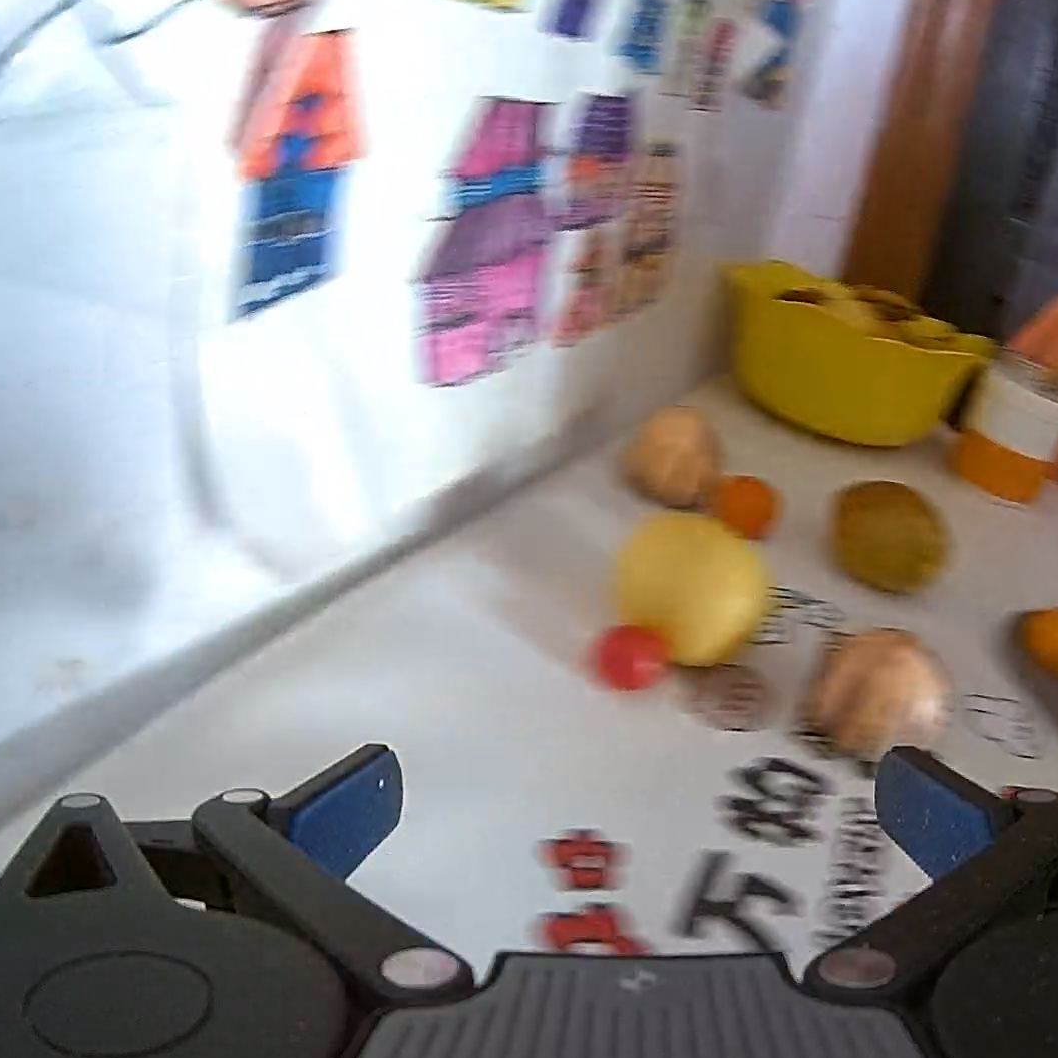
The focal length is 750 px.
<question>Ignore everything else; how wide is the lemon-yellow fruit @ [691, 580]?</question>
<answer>Somewhere near 0.057 m.</answer>
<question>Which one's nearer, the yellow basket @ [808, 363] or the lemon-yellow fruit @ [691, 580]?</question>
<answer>Should be the lemon-yellow fruit.</answer>
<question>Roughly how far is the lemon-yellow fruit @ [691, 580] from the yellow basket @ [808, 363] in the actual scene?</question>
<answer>Close to 0.287 m.</answer>
